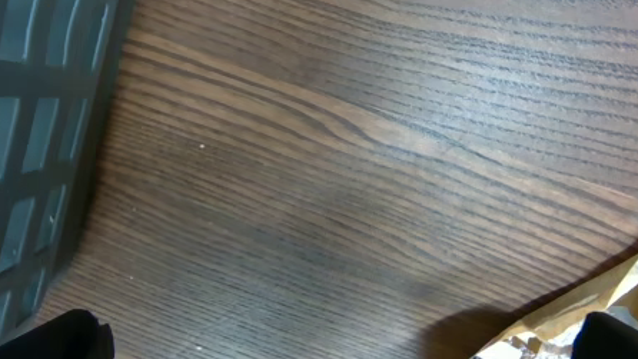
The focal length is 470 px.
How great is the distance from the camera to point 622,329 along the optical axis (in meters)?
0.081

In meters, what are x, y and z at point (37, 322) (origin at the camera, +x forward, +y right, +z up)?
(0.249, -0.150, -0.076)

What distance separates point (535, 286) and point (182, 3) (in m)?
0.219

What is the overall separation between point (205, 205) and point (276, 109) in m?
0.060

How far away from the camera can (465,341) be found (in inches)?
9.14

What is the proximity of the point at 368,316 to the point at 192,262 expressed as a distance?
0.093 m

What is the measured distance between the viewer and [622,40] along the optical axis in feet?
0.683

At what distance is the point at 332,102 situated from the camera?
0.222m

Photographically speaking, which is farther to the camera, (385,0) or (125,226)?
(125,226)

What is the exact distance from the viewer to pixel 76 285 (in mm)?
244

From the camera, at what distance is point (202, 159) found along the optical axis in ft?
0.754

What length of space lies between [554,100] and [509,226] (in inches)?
2.47

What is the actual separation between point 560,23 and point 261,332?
208 mm

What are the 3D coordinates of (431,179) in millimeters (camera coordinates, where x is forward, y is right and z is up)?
(223, 54, 0)

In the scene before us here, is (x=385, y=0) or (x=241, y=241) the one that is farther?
(x=241, y=241)

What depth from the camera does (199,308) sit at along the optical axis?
0.241 m

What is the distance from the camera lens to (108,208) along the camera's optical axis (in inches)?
9.33

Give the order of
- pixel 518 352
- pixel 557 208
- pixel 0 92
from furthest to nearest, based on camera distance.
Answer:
pixel 557 208 → pixel 518 352 → pixel 0 92

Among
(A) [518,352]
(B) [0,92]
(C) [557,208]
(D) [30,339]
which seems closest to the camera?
(D) [30,339]

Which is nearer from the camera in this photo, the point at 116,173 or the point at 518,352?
the point at 518,352

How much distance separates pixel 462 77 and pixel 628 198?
9.8 centimetres

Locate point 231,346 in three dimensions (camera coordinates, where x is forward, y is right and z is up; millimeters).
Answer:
(242, -46, -87)

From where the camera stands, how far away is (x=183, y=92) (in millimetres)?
226
